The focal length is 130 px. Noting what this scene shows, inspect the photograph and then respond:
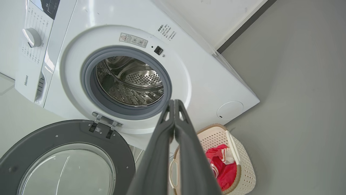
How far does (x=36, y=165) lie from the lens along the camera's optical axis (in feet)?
1.413

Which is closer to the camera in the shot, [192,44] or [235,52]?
[192,44]

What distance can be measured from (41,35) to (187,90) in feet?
1.657

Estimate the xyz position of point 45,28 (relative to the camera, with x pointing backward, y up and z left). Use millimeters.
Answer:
(-374, 200, 371)

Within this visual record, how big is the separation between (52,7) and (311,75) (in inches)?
34.14

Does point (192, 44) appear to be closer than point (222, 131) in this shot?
Yes

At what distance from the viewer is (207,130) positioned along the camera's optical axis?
56.3 centimetres

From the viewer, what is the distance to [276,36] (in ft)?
2.251

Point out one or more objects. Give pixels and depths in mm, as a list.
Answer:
- door [65,157]: 477 mm

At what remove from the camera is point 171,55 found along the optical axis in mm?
439

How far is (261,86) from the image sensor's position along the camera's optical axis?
624mm

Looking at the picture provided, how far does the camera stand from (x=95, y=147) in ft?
1.770

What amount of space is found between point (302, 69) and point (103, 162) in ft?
2.897

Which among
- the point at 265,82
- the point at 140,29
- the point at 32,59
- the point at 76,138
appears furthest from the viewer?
the point at 265,82

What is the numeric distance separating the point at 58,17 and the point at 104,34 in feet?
0.412

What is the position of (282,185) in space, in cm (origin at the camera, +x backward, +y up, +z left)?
(-39.2, -27.4, -34.5)

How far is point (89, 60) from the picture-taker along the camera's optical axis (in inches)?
17.56

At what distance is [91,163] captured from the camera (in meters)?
0.514
